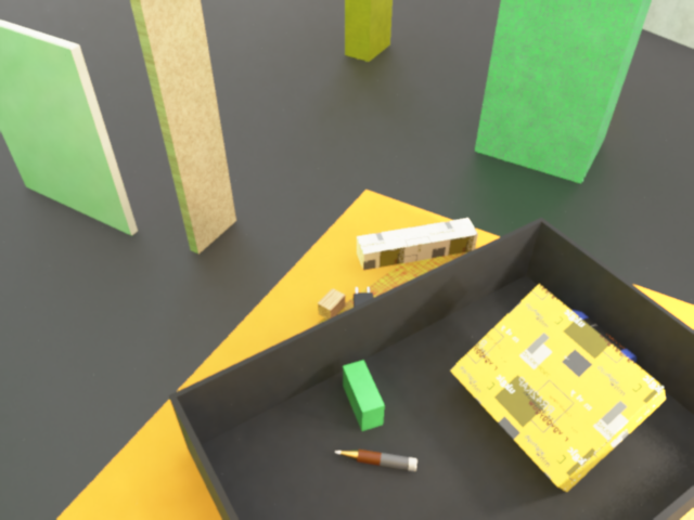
Measure the straight-line distance from the spot at 604,485 to the block located at 331,303. Use cm. Use a full sentence.

Measured in 3D, the distance from the spot at 604,485 to the block located at 331,303 is 44.1 centimetres.

Measure the straight-line distance from the spot at 464,212 to the box located at 415,244. Use cm. Use a full sentence.

Measured in 3D, the distance from the spot at 464,212 to the box located at 415,244 is 140.6 centimetres.

Measure the straight-line distance from the marker located at 381,459 to the spot at 386,495. Use cm. Use a full sentence.

Measured in 3D, the distance from the marker located at 381,459 to the spot at 386,495 is 4.2 centimetres.

Measure the straight-line distance from the spot at 68,261 to the spot at 165,220. Use cm. Use a full sentence.

Measured in 3D, the distance from the spot at 68,261 to the spot at 165,220 is 37.4 centimetres.

